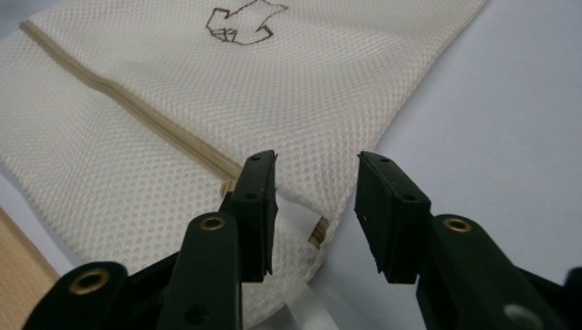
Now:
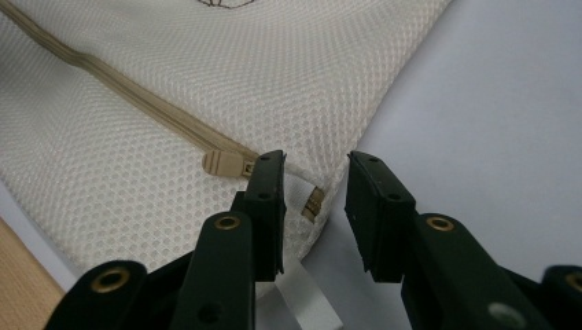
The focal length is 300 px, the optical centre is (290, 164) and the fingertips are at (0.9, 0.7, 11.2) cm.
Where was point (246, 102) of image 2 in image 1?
[260, 137]
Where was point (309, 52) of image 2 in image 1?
[316, 93]
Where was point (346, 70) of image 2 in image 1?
[350, 113]
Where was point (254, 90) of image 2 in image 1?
[267, 125]
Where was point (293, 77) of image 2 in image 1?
[302, 116]
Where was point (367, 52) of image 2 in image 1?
[368, 97]
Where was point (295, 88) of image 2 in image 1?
[305, 126]
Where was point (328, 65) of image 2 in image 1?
[334, 106]
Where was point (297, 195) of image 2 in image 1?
[305, 223]
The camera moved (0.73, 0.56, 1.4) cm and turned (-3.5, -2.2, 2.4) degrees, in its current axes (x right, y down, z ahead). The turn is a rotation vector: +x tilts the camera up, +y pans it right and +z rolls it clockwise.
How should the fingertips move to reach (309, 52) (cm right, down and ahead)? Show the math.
Match in image 1: (316, 93)
Lens distortion: small
Corrected for the turn = (316, 93) rotated by (3.5, 2.2, -2.4) degrees = (325, 72)
Parallax in y = 72 - 52 = 20 px
Pixels from centre = 72 - 164 = -92 px
Depth = (focal length * move down - pixels from centre * move ahead) / parallax = (300 * 0.56 - (-92) * 1.4) / 20 = (168 - (-128.8)) / 20 = 296.8 / 20 = 14.8 cm
Right of the camera = (x - centre x) * depth / focal length = (309 - 290) * 14.8 / 300 = 0.9 cm
Down from the camera = (y - centre y) * depth / focal length = (52 - 164) * 14.8 / 300 = -5.5 cm
From the fingertips = (right, down, depth) - fingertips = (0.9, -5.5, 14.8) - (0.9, 0.7, 11.2) = (0.0, -6.2, 3.6) cm
Between the fingers? no
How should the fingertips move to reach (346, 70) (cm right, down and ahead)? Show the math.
Match in image 1: (350, 113)
Lens distortion: small
Corrected for the turn = (350, 113) rotated by (3.5, 2.2, -2.4) degrees = (360, 91)
Parallax in y = 91 - 70 = 21 px
Pixels from centre = 91 - 164 = -73 px
Depth = (focal length * move down - pixels from centre * move ahead) / parallax = (300 * 0.56 - (-73) * 1.4) / 21 = (168 - (-102.2)) / 21 = 270.2 / 21 = 12.9 cm
Right of the camera = (x - centre x) * depth / focal length = (346 - 290) * 12.9 / 300 = 2.4 cm
Down from the camera = (y - centre y) * depth / focal length = (70 - 164) * 12.9 / 300 = -4.0 cm
From the fingertips = (right, down, depth) - fingertips = (2.4, -4.0, 12.9) - (0.9, 0.7, 11.2) = (1.5, -4.7, 1.7) cm
Between the fingers? no
